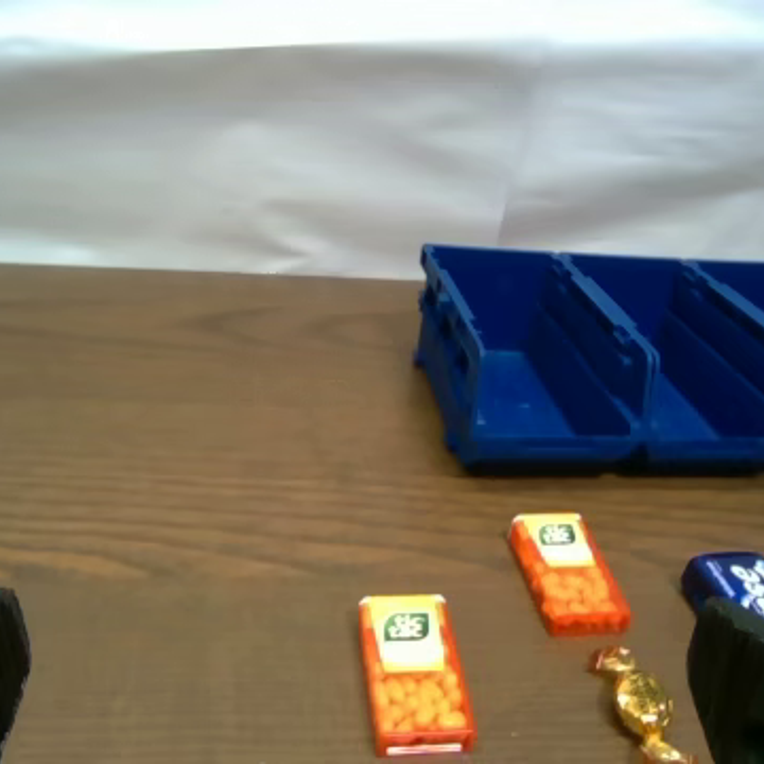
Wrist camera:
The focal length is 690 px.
<question>Would rotating the camera to the left push the gold candy at column 644, row 703 further from the centre of view?</question>
<answer>yes</answer>
<question>Bucketing x into two bins where bin 0 is the left half, which does the gold candy at column 644, row 703 fall in, column 0 or column 1?</question>
<answer>column 1</answer>
